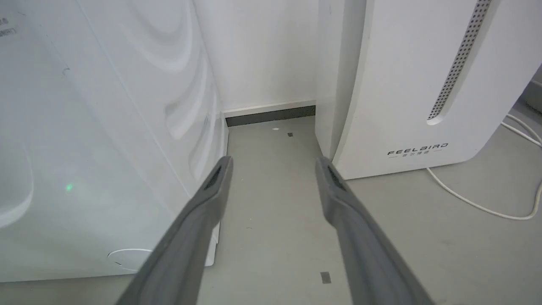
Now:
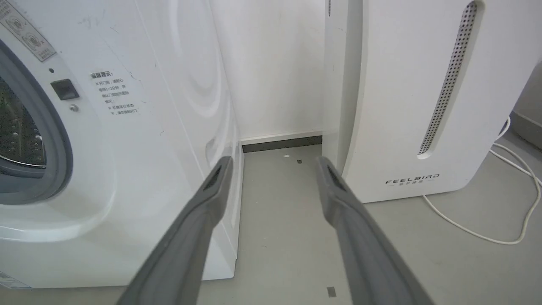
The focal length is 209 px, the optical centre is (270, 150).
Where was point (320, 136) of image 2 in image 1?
[313, 106]
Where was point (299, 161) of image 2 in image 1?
[289, 134]
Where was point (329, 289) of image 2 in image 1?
[323, 274]
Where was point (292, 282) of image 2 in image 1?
[281, 268]
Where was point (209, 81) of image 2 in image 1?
[172, 29]
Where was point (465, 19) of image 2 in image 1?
out of view
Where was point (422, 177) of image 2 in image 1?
[429, 147]
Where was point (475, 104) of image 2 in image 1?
[499, 56]
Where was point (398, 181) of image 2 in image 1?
[401, 152]
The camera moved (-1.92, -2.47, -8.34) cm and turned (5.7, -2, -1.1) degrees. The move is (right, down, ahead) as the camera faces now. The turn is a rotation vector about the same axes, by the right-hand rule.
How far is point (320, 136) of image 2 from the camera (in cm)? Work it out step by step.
Same point in image 1: (313, 106)
Lens distortion: small
Corrected for the turn = (313, 106) rotated by (-5.7, 2, 1.1) degrees = (321, 128)
Disparity in y = 128 - 136 = -8 px, too small to triangulate
Depth ≈ 86.6 cm
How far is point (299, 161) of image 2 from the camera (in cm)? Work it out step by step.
Same point in image 1: (289, 134)
Lens distortion: small
Corrected for the turn = (289, 134) rotated by (-5.7, 2, 1.1) degrees = (296, 155)
Disparity in y = 155 - 161 = -6 px, too small to triangulate
Depth ≈ 82.9 cm
